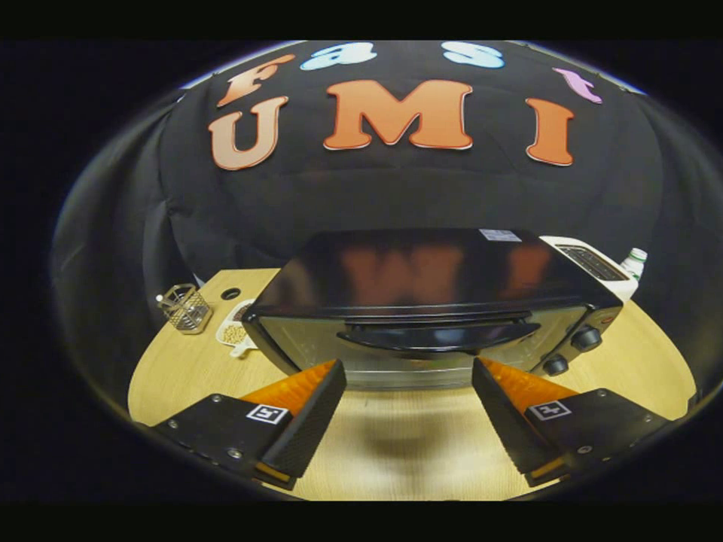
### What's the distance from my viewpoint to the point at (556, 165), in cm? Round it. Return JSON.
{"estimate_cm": 46}

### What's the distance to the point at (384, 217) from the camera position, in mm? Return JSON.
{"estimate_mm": 666}

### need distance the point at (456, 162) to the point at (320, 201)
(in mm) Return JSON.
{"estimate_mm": 387}

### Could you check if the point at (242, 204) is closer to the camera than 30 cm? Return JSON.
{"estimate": false}

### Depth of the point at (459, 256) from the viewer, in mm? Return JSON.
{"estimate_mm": 262}

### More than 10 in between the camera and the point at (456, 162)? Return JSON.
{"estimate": true}

